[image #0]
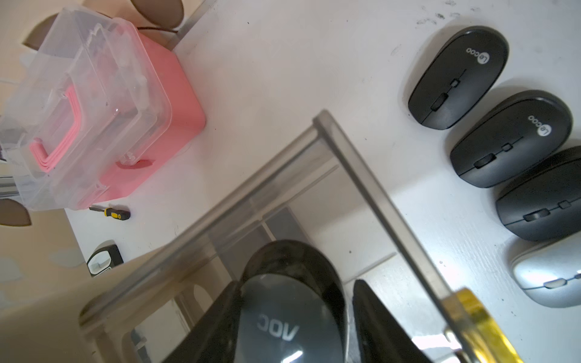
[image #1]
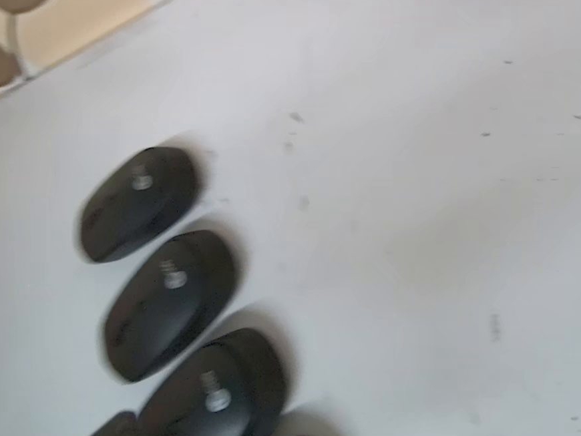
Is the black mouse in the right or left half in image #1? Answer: left
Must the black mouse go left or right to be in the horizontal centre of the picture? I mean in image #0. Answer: left
